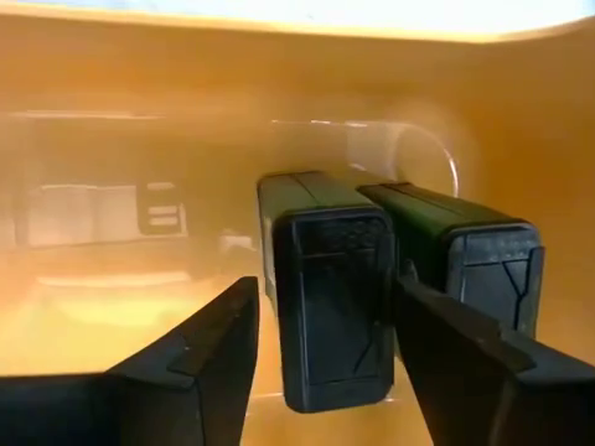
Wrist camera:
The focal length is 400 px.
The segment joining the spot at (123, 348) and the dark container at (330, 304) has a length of 12.7 cm.
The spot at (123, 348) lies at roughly 18.6 cm from the camera.
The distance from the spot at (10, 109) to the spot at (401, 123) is 16.0 cm.
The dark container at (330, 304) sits 10.5 cm from the camera.
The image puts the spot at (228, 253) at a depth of 18.4 cm.
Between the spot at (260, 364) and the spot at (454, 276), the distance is 11.8 cm.
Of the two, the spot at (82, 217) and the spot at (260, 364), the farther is the spot at (260, 364).
